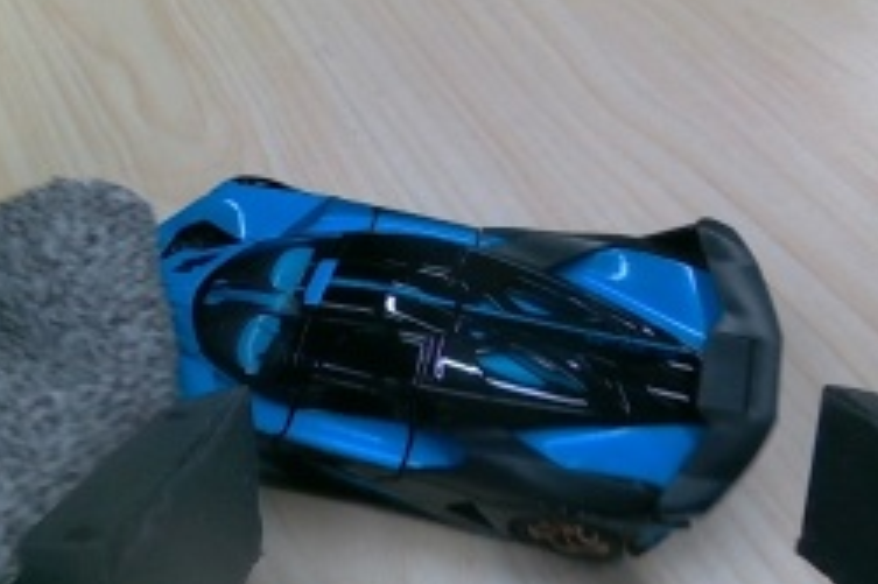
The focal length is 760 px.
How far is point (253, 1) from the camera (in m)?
0.258
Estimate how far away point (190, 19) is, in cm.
25.5
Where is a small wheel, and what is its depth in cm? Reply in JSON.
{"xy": [568, 536], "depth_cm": 15.0}
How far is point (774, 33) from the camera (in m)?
0.234
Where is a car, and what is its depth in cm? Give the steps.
Pixel: (512, 379)
Edge pixels: (448, 523), (476, 227)
Size in the image = sqrt((476 - 448)**2 + (523 - 227)**2) = 297 px
Physical size ~ 6.2 cm
Depth = focal length * physical size / size in the image = 760 * 6.2 / 297 = 15.9 cm
